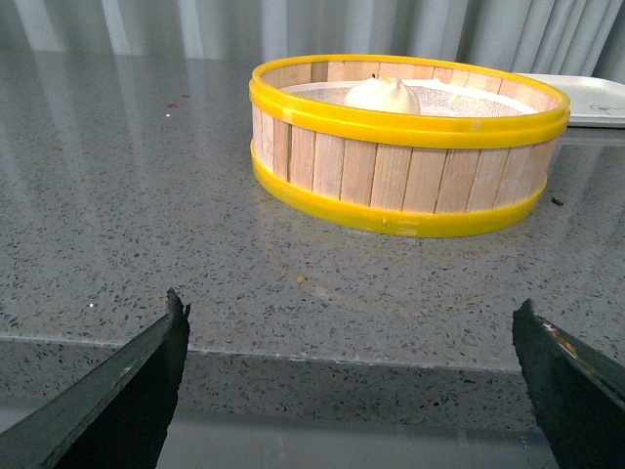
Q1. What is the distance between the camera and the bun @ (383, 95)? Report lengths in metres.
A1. Around 0.273 metres.

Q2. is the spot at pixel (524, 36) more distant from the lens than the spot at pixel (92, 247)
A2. Yes

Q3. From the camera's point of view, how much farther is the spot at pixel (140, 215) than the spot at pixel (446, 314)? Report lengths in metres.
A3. Approximately 0.062 metres.

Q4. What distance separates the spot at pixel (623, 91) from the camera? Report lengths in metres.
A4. The depth is 0.606 metres.

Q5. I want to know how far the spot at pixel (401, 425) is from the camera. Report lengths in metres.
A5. The camera is 0.159 metres from the spot at pixel (401, 425).

